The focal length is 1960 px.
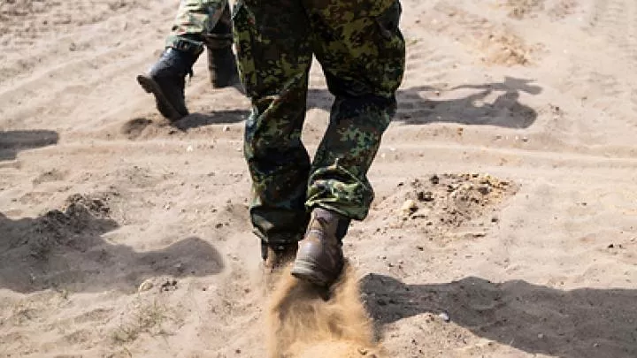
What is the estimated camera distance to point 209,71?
12.4 m

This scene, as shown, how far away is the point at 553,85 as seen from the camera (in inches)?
474

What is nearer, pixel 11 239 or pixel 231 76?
pixel 11 239

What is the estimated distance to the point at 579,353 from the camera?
6.19 meters

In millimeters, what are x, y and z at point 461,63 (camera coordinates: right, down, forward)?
(948, -769, 13023)

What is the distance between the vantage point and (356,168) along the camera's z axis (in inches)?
251

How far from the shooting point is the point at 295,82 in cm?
645

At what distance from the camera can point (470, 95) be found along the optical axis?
11742 mm

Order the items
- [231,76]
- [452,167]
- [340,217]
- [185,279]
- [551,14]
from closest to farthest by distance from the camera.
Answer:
[340,217] → [185,279] → [452,167] → [231,76] → [551,14]

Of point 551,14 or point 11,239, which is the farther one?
point 551,14

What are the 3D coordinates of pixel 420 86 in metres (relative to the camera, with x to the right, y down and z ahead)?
(0.64, -0.58, 12.20)

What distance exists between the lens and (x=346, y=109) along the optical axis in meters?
6.55

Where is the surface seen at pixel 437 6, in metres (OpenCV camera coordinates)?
(0.93, -1.35, 15.32)

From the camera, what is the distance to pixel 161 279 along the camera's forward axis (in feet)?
24.3

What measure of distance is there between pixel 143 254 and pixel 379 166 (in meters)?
2.18

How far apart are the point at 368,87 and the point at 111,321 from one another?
1.23 metres

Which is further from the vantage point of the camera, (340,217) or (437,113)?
(437,113)

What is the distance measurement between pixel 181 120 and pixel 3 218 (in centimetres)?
279

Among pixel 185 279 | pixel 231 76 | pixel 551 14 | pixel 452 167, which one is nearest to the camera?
pixel 185 279

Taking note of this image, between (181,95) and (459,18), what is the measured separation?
4162 mm

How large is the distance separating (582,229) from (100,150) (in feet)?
10.4

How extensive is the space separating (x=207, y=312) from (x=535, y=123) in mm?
4282

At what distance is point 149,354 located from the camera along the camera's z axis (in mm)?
6430
